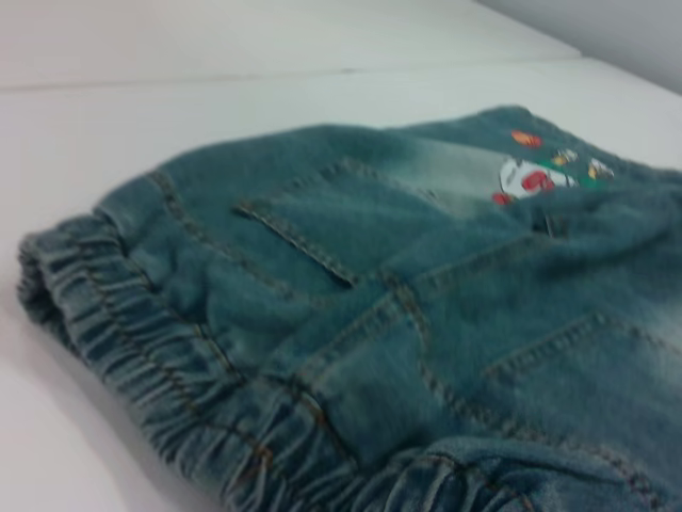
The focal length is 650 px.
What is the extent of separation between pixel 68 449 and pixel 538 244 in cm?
27.0

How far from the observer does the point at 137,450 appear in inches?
9.21

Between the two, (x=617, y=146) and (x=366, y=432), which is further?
(x=617, y=146)

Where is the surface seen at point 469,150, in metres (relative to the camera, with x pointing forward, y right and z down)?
(0.492, 0.102, -0.082)

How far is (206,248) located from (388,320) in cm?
9.6

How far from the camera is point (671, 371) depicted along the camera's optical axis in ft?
1.128

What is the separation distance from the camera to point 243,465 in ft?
0.741

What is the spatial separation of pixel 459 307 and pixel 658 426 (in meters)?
0.105

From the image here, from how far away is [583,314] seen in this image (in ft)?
1.195

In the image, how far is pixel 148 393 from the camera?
24.0cm

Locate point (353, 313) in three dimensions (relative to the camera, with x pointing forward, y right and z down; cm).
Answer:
(30.1, 0.9, 2.5)

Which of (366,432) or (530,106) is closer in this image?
(366,432)

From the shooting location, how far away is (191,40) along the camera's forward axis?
59.4 cm

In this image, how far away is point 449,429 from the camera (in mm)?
267

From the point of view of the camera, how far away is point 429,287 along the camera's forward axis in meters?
0.331

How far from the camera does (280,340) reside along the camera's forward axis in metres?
0.279

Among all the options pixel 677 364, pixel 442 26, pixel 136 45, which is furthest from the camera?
pixel 442 26

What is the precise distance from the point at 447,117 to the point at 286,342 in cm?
37.2

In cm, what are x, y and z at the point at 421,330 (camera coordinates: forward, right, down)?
(30.8, 4.1, 3.4)

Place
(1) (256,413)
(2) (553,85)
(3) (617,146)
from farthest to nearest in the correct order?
(2) (553,85)
(3) (617,146)
(1) (256,413)

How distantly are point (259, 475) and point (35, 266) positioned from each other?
0.124m

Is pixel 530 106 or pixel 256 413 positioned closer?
pixel 256 413

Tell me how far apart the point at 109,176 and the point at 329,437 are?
0.702 ft
